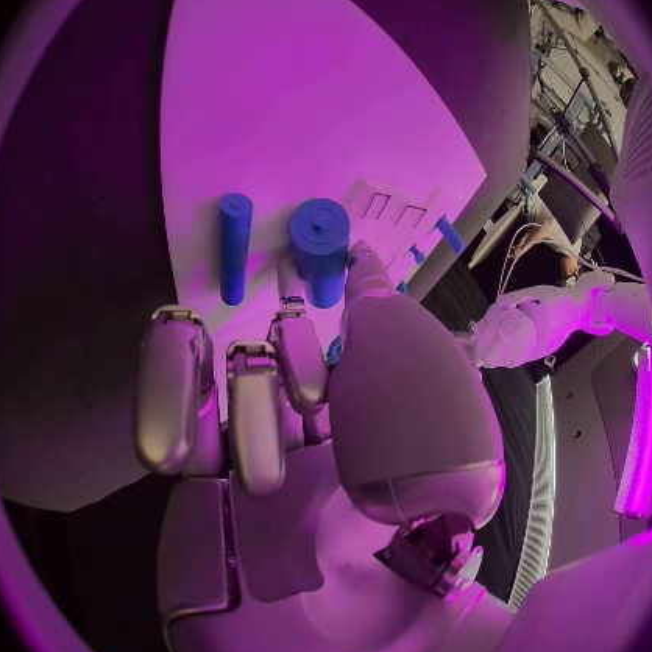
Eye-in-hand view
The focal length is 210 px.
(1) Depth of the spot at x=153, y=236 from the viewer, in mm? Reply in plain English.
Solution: Relative to the camera, the spot at x=153, y=236 sits at a depth of 72 millimeters.
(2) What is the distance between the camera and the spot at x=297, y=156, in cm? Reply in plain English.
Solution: From the lens, the spot at x=297, y=156 is about 9 centimeters away.
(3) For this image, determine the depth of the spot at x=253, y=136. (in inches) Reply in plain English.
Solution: The spot at x=253, y=136 appears at a camera distance of 3 inches.
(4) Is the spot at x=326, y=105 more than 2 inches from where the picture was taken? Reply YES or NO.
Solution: YES.
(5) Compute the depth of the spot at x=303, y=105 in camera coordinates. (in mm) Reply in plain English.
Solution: The camera sees the spot at x=303, y=105 at a depth of 68 millimeters.
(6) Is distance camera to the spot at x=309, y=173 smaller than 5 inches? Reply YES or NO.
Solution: YES.
